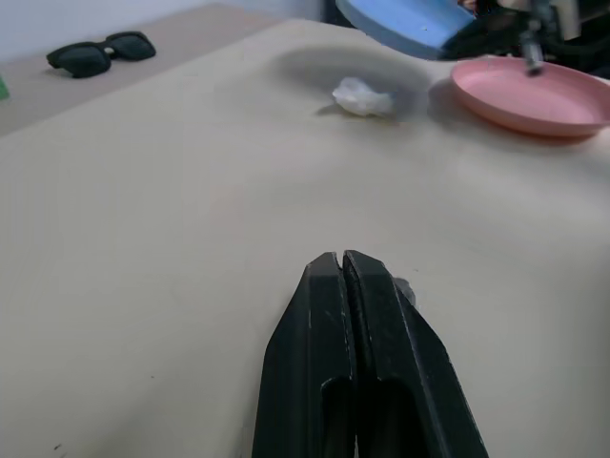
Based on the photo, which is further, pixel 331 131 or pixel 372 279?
pixel 331 131

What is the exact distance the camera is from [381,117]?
0.387 metres

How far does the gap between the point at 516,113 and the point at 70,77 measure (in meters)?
0.520

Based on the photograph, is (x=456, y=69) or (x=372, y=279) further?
(x=456, y=69)

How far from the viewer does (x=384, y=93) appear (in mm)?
393

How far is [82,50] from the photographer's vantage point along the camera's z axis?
1.531 feet

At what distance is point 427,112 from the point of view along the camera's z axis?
0.398 metres

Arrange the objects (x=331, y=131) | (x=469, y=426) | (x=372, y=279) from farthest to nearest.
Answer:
1. (x=331, y=131)
2. (x=372, y=279)
3. (x=469, y=426)

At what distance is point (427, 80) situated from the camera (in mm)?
463

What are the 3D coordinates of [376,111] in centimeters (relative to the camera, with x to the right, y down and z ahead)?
(7.4, -12.5, 39.3)

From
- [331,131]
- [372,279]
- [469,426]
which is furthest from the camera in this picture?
[331,131]

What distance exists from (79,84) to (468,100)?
1.486 ft

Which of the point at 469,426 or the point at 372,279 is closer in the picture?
the point at 469,426

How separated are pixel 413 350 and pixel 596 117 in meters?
0.461

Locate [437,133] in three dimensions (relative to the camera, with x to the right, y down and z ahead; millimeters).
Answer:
(128, -96, 367)

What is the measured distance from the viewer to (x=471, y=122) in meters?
0.385

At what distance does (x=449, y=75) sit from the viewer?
0.476 metres

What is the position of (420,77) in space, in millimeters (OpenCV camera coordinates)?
(143, -192, 468)

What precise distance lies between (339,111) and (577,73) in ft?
1.022

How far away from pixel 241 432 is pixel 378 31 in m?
0.367

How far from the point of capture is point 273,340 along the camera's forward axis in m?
0.066

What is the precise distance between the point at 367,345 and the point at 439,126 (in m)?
0.360

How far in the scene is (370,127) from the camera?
0.371m
